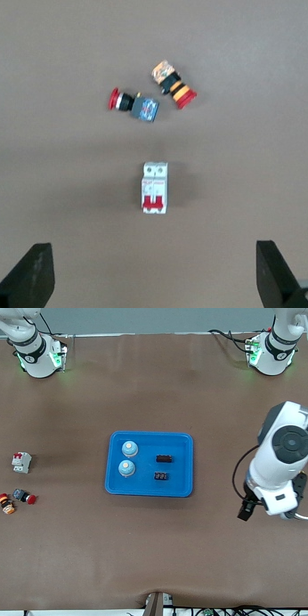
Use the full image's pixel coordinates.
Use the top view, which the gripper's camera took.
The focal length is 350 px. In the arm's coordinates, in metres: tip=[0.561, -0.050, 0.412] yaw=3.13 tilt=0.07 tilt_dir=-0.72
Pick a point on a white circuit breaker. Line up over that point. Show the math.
White circuit breaker: pixel (155, 188)
Where the gripper would land: (182, 141)
Error right in the image ≈ -0.040 m
Error up in the image ≈ -0.063 m
Image right, in the arm's axes = (cos(yaw), sin(yaw)) = (cos(3.13), sin(3.13)) = (-1.000, 0.012)
Image up, in the arm's axes = (-sin(yaw), cos(yaw)) = (-0.012, -1.000)
Move = error right * image right + error up * image up = -0.040 * (-1.000, 0.012) + (-0.063) * (-0.012, -1.000) = (0.041, 0.063) m
New position = tip + move = (0.561, -0.050) + (0.041, 0.063) = (0.602, 0.013) m
Distance to move = sqrt(0.041^2 + 0.063^2) = 0.075 m
Lined up already (within 0.02 m)? 0.075 >= 0.02, so no
